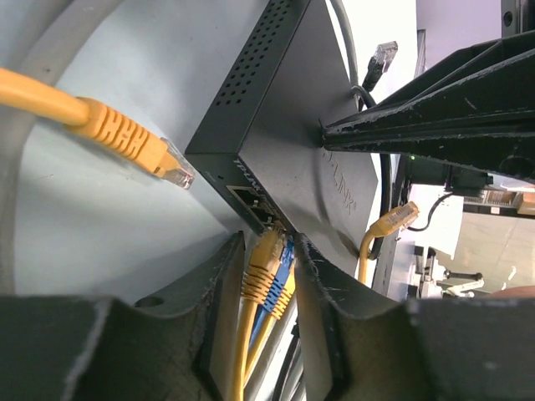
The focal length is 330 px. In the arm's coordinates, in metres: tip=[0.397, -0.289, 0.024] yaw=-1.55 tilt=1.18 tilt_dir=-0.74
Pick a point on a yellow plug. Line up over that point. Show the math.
Yellow plug: pixel (263, 261)
Spot straight below the gripper: (254, 231)
Offset right in the image ~ -0.004 m
Offset up in the image ~ -0.012 m
Image right, in the arm's axes = (cos(yaw), sin(yaw)) = (cos(-1.55), sin(-1.55)) = (0.021, -1.000)
Image up, in the arm's axes = (-sin(yaw), cos(yaw)) = (1.000, 0.021)
Move = offset right * image right + offset up * image up = -0.004 * (0.021, -1.000) + (-0.012) * (1.000, 0.021) = (-0.012, 0.004) m
Target = tip + move = (0.397, -0.289) + (-0.012, 0.004) = (0.385, -0.285) m
Length of the move = sqrt((-0.012)**2 + 0.004**2) = 0.013 m
Lined up before moving (within 0.02 m)? 0.013 < 0.02, so yes
